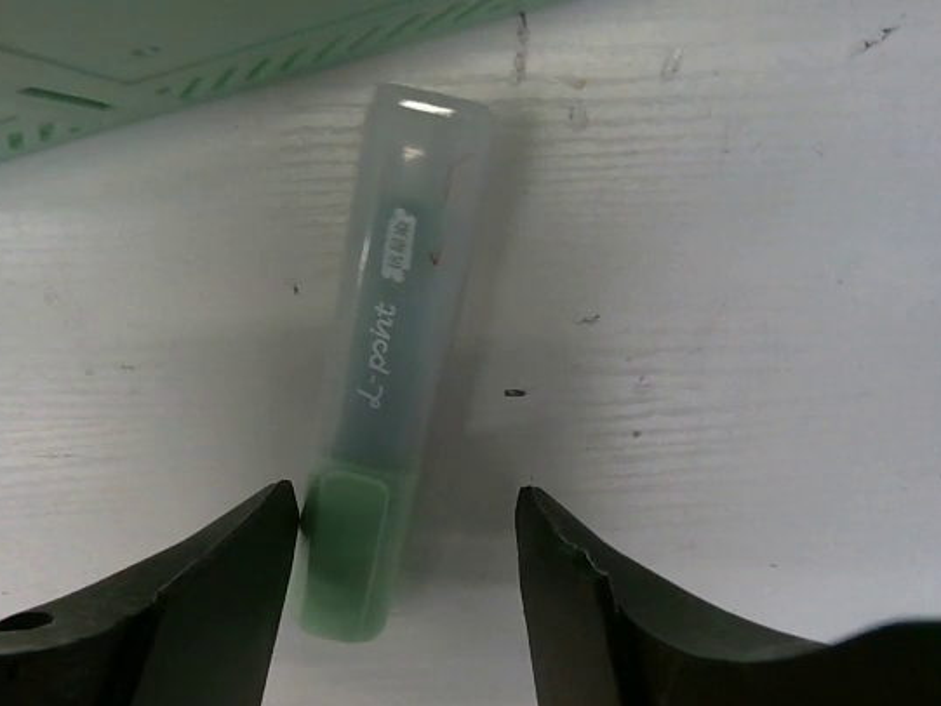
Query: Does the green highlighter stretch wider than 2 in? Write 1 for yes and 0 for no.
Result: 0
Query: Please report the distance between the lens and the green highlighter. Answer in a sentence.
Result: The camera's distance to the green highlighter comes out to 5.0 in.
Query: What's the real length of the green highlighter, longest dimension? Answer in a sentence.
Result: The maximum extent of the green highlighter is roughly 4.5 in.
